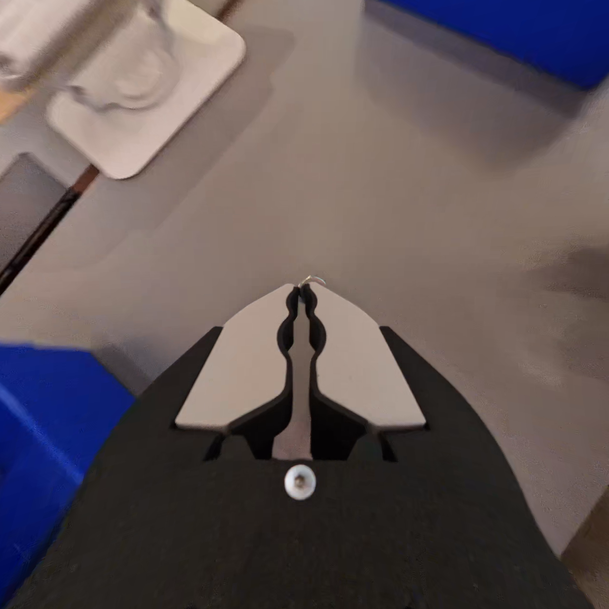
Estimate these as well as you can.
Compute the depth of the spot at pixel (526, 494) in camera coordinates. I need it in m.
0.211
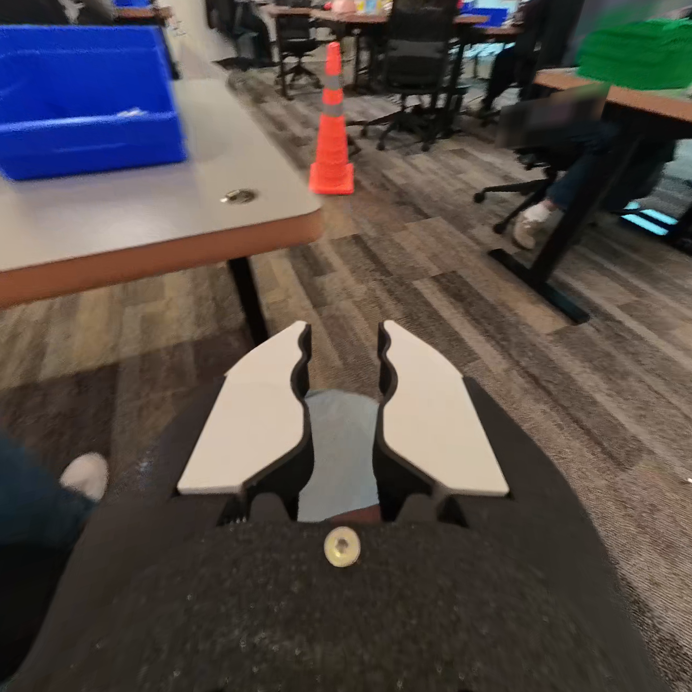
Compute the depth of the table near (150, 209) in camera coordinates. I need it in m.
0.290
